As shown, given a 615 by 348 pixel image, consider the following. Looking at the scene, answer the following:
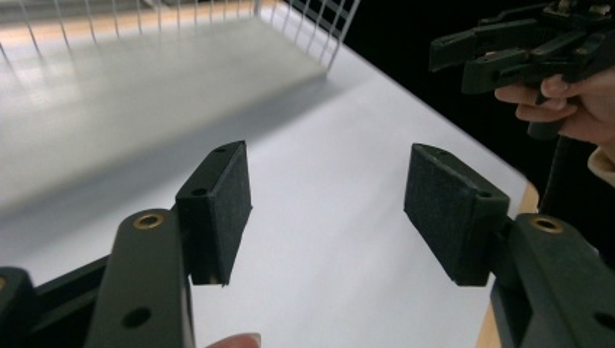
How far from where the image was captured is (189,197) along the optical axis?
7.6 centimetres

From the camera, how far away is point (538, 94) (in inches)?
9.88

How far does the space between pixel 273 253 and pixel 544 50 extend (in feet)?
0.81

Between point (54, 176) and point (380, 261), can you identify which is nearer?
point (54, 176)

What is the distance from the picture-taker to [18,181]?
213 millimetres

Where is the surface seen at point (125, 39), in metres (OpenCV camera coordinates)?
(-0.201, -0.149, 0.345)

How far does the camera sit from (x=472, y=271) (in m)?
0.08

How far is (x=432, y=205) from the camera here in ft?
0.32

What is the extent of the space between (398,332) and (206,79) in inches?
12.29

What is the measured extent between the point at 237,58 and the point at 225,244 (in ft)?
1.17

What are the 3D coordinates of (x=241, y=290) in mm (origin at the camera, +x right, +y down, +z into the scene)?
(-49, 86, 231)

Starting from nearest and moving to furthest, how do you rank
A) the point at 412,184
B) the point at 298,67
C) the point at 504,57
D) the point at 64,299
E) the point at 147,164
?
the point at 64,299
the point at 412,184
the point at 504,57
the point at 147,164
the point at 298,67

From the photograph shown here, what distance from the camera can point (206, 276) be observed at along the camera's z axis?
0.270 ft

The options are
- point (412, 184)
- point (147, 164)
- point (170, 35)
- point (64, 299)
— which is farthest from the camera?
point (170, 35)

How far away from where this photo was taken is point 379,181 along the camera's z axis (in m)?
0.36

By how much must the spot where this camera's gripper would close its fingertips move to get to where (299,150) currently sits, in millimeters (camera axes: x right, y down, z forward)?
(-14, -22, 239)

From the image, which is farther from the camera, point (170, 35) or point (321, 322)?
point (170, 35)

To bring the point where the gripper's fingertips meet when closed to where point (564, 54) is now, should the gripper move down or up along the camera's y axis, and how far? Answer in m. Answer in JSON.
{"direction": "up", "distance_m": 0.079}

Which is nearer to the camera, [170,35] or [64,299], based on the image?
[64,299]

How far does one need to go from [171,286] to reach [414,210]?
0.277ft

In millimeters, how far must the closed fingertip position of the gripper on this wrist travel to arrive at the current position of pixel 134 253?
63

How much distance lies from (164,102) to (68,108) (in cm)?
7.6

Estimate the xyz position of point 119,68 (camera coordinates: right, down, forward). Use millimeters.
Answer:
(-189, -106, 314)

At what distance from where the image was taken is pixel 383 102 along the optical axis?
1.542 feet

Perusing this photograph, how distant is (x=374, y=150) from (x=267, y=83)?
154 mm

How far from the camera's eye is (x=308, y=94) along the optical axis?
1.366ft

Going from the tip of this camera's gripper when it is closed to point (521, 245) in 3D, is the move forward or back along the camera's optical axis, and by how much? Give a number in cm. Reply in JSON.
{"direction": "back", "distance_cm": 4.0}
